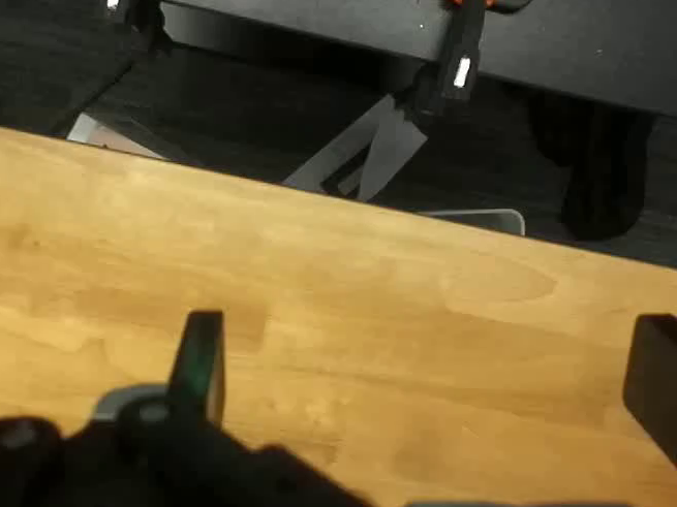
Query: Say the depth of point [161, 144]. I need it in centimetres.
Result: About 127 cm.
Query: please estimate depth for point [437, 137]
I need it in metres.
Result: I'd estimate 1.35 m.
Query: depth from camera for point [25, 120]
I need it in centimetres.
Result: About 131 cm from the camera.
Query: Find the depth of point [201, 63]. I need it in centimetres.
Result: Roughly 130 cm.
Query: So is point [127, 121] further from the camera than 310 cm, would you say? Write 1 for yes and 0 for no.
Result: 0
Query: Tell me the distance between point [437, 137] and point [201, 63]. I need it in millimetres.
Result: My estimate is 434 mm.
